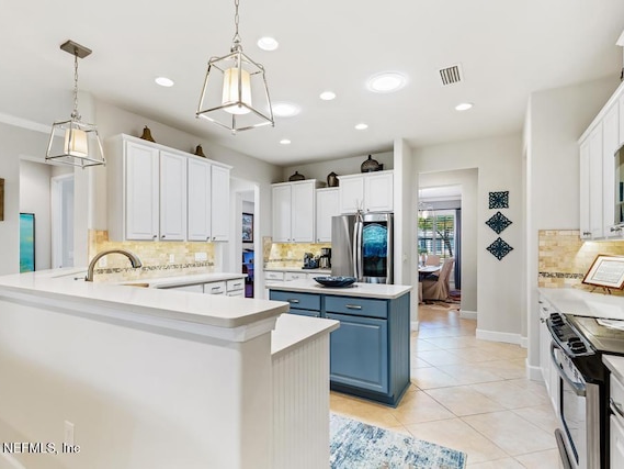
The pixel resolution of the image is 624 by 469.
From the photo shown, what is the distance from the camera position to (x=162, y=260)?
4.29 metres

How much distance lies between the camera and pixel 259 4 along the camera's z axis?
2118 millimetres

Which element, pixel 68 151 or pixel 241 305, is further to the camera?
pixel 68 151

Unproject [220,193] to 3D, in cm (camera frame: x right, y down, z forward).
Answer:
(-126, -56, 472)

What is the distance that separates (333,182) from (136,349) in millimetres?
4887

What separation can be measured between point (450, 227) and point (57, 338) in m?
9.22

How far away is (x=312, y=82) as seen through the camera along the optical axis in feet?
10.4

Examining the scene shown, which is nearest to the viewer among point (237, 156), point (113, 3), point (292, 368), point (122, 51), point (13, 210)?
point (292, 368)

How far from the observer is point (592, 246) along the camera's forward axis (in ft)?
10.3

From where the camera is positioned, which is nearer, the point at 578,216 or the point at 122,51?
the point at 122,51

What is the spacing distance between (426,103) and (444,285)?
5.29 meters

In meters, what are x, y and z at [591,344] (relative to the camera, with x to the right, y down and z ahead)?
(1.21, 0.47, 1.49)

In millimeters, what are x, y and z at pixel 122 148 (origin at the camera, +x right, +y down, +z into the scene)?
(-1918, -864, 3424)

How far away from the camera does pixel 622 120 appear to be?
2197 millimetres

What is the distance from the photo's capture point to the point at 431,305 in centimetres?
748

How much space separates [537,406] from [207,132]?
15.2 ft

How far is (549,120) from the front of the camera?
326 centimetres

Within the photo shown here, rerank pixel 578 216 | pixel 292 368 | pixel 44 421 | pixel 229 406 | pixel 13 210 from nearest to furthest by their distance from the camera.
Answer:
pixel 229 406, pixel 292 368, pixel 44 421, pixel 578 216, pixel 13 210

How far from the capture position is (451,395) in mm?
2971

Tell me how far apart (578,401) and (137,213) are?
3.77 m

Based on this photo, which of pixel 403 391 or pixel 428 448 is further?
pixel 403 391

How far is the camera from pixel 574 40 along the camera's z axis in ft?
8.22

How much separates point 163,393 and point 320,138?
14.0 feet
